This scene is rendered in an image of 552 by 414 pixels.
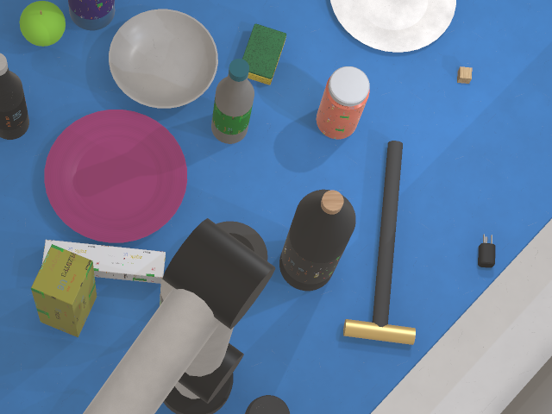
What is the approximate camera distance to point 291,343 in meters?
2.115

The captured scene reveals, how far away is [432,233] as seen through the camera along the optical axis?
219.6 centimetres

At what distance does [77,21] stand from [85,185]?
284mm

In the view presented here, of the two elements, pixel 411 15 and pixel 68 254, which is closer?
pixel 68 254

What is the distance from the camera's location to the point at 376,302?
212.8 centimetres

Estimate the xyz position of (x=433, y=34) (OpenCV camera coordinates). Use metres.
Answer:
(0.267, -0.293, 2.298)

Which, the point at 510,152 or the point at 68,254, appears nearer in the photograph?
the point at 68,254

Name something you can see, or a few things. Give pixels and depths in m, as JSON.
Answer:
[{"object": "bottle", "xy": [233, 103], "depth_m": 2.071}, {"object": "box", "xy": [117, 260], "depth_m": 2.094}]

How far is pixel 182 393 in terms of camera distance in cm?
202.8

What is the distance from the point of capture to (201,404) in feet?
6.677

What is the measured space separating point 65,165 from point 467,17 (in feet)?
2.408

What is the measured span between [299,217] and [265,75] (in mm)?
382

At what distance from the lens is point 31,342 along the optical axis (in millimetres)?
2076

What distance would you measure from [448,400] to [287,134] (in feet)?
2.651

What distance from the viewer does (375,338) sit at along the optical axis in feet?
6.929

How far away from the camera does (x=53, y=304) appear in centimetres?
194.0

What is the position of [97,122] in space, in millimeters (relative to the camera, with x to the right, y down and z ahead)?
(-289, -136, 2188)
